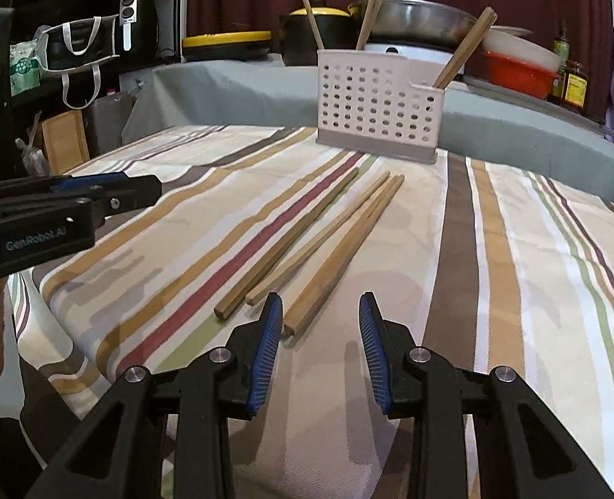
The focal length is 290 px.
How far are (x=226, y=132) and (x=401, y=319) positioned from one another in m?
0.471

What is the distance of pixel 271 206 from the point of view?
0.252 metres

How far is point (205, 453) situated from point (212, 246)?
0.169m

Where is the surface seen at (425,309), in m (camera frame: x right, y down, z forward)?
(0.067, 0.035, 0.152)

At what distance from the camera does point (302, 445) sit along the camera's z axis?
0.095 meters

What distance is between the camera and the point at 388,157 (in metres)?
0.371

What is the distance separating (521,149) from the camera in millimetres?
393

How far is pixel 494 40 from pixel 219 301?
0.694m

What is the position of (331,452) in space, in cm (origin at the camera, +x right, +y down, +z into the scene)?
(0.9, 8.0, 9.2)

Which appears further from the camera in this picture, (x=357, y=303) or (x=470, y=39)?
(x=470, y=39)

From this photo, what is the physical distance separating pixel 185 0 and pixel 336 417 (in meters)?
1.446

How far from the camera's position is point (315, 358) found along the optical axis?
13.0 centimetres

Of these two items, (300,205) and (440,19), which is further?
(440,19)

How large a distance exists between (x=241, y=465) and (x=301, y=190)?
9.38 inches

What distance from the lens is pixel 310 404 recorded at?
0.111 meters

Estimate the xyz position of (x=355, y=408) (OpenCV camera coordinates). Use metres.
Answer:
(0.020, 0.068, 0.108)

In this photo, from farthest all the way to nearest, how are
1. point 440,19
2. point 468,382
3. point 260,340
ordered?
point 440,19, point 260,340, point 468,382

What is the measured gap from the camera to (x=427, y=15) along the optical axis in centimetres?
38.6

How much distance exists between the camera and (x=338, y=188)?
27.9 cm

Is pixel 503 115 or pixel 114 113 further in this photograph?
pixel 114 113

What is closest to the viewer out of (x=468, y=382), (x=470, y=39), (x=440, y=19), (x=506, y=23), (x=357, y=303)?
(x=468, y=382)

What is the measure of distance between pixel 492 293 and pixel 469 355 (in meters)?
0.056

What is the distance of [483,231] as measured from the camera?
0.711 feet
